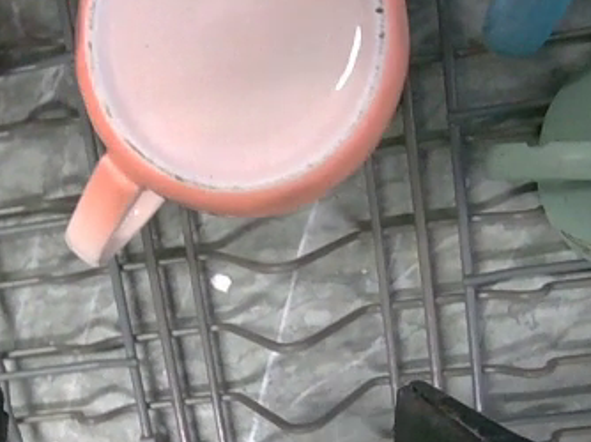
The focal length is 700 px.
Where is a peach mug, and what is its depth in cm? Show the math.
Location: (241, 50)
Endpoints: (78, 78), (404, 78)
Apparent span = 404 - 78 = 326 px
Real span: about 7.8 cm
Distance = focal length * real span / apparent span = 700 * 7.8 / 326 = 16.7 cm
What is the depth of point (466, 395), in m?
0.274
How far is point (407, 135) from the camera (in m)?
0.250
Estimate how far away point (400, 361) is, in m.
0.274
